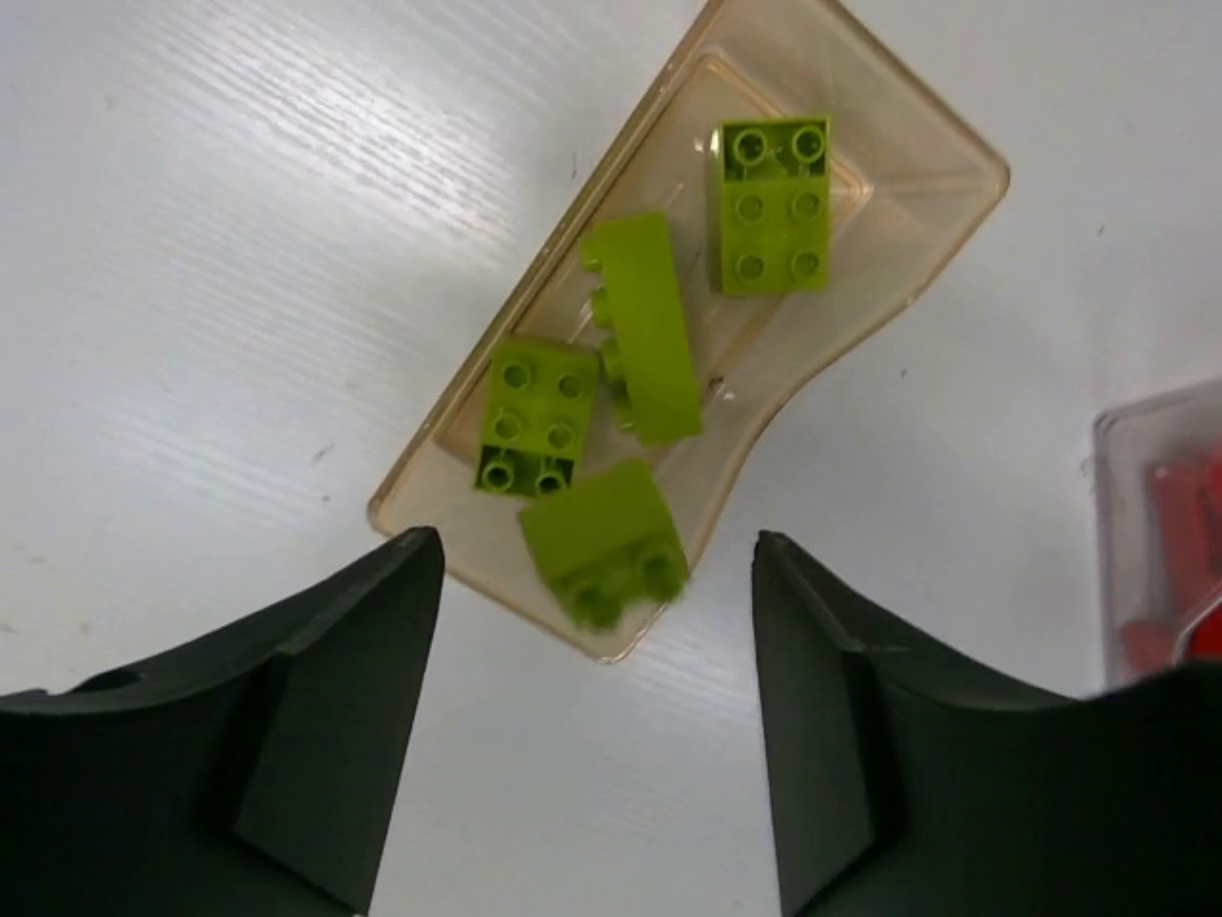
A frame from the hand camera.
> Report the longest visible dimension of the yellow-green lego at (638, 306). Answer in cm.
6.3
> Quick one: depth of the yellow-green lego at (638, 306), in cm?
20.6
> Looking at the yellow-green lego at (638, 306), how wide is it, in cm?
2.1
